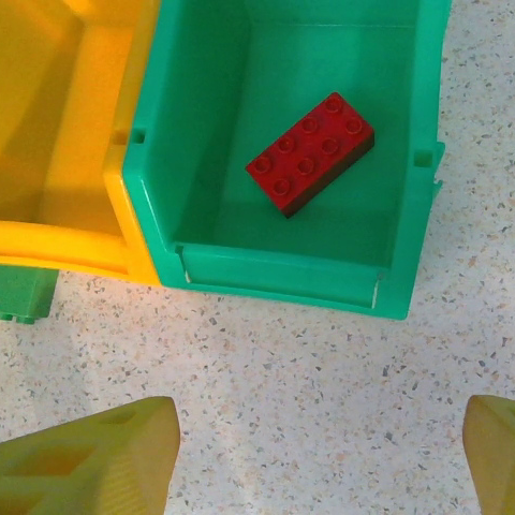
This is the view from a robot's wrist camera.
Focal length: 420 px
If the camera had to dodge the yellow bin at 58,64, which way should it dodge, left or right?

right

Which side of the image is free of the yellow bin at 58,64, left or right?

right

